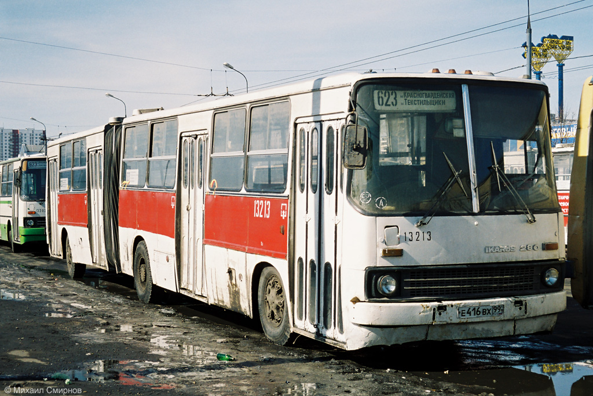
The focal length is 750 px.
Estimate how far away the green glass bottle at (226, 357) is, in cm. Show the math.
Opposite edges: (216, 356), (234, 358)
Actual size ≈ 19.6 cm
Size in pixels = √((234 − 216)² + (358 − 356)²) = 18 px
Depth = focal length × actual size ÷ size in pixels = 750 × 19.6 ÷ 18 = 816.7 cm
